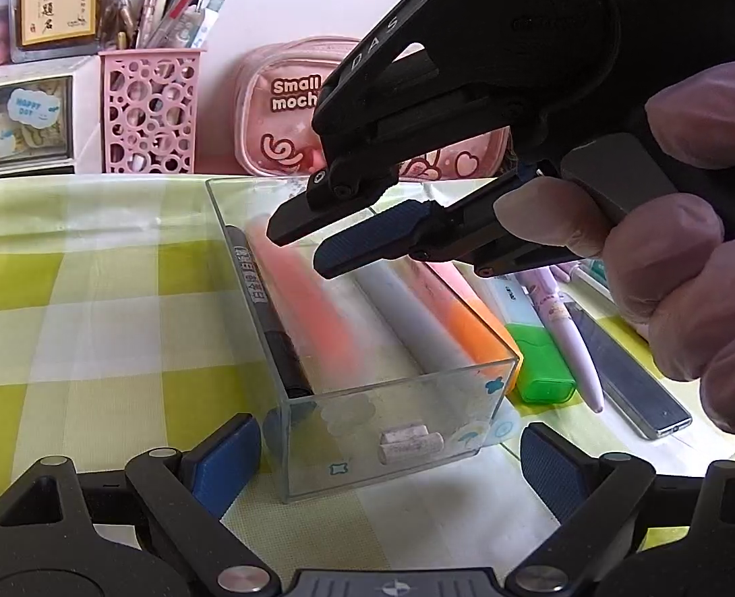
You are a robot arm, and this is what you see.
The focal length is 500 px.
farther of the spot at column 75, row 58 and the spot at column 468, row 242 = spot at column 75, row 58
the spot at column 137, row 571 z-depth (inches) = 2
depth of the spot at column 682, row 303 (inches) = 3
